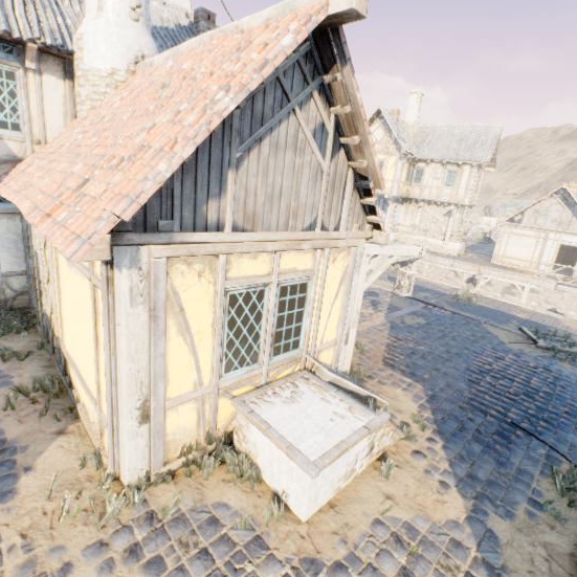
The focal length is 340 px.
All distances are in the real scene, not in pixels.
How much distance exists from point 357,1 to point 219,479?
5713 mm

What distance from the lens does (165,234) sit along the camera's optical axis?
3.52 meters

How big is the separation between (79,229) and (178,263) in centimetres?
100

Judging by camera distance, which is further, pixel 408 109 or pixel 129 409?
pixel 408 109

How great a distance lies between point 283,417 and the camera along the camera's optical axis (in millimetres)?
4583

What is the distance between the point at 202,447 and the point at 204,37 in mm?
6170

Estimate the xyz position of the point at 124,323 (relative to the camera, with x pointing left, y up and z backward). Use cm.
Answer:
(168, -35, -353)

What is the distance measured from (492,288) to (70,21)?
950 inches

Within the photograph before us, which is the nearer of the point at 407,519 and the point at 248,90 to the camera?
the point at 248,90

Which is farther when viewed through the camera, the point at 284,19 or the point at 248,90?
the point at 284,19

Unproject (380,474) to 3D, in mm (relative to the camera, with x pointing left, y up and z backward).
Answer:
(-1285, -2575, -4639)

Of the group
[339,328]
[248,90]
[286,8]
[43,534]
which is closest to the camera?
[248,90]

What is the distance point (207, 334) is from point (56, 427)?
2.84m

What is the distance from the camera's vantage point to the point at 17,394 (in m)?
5.66

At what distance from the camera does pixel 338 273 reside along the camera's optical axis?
578 cm

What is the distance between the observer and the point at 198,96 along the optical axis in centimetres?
369

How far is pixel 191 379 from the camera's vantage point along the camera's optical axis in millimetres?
4315

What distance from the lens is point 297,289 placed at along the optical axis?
17.0 ft

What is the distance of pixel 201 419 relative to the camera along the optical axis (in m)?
4.61

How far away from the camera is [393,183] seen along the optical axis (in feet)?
80.8

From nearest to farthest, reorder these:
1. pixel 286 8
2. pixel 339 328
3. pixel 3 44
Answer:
pixel 286 8 → pixel 339 328 → pixel 3 44

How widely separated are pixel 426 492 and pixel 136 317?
435 centimetres

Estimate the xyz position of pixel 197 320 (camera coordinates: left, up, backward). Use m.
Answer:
(1.09, -0.39, -4.12)
